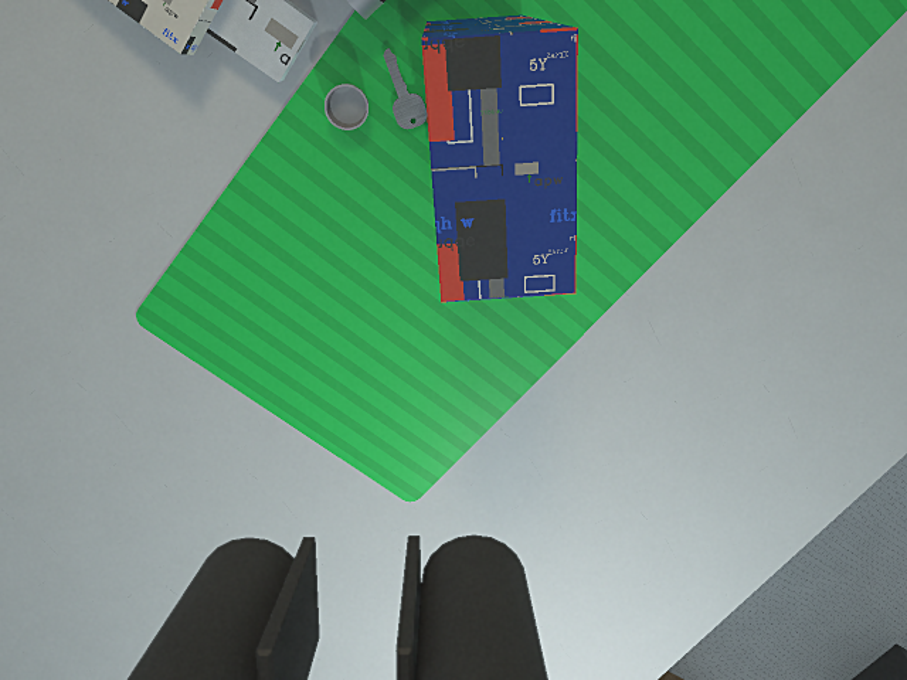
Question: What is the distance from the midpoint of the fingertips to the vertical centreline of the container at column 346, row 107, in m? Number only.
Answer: 0.053

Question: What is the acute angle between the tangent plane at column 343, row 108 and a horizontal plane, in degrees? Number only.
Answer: 0

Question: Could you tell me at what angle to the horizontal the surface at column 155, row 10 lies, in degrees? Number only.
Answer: 10

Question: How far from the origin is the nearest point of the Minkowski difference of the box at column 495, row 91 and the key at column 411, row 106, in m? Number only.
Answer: 0.004

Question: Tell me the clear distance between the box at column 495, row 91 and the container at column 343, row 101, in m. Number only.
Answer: 0.044

